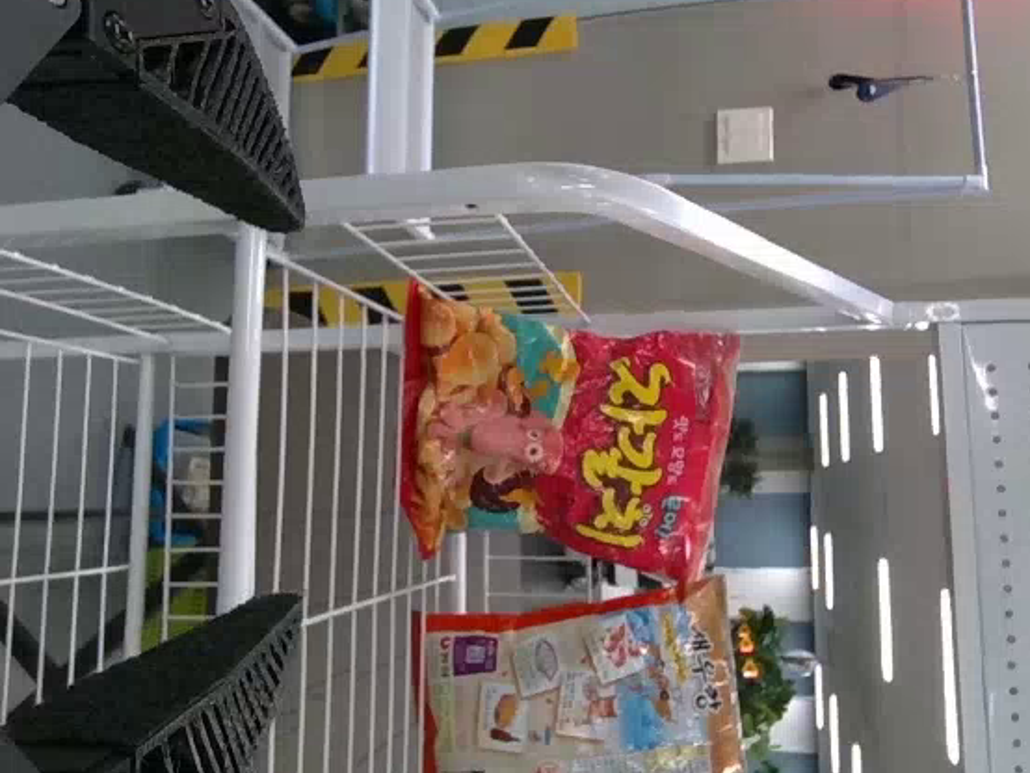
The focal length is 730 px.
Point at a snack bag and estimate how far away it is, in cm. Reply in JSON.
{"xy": [584, 720], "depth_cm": 44.7}
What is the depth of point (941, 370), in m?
0.491
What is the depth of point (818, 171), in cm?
153.6
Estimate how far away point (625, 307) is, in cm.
158.8
